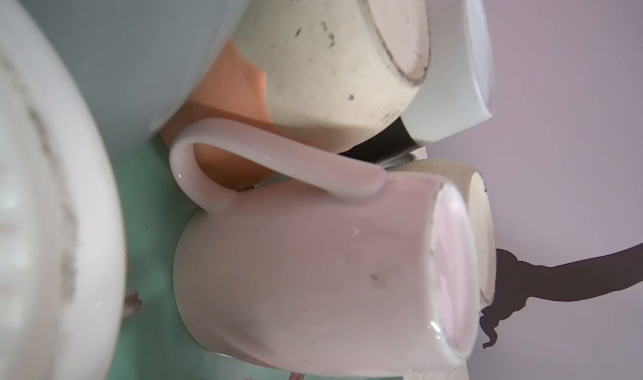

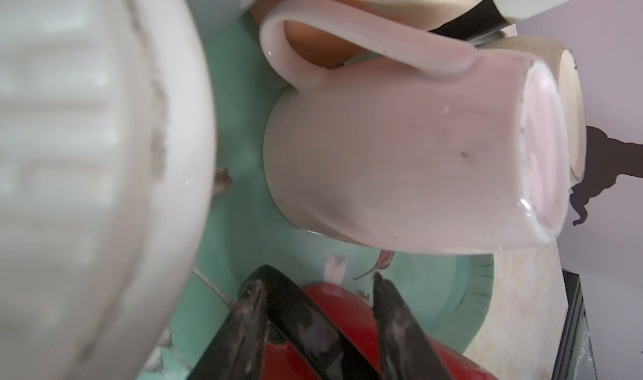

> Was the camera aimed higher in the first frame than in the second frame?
yes
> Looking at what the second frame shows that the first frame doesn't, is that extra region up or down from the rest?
down
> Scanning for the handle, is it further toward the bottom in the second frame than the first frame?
no
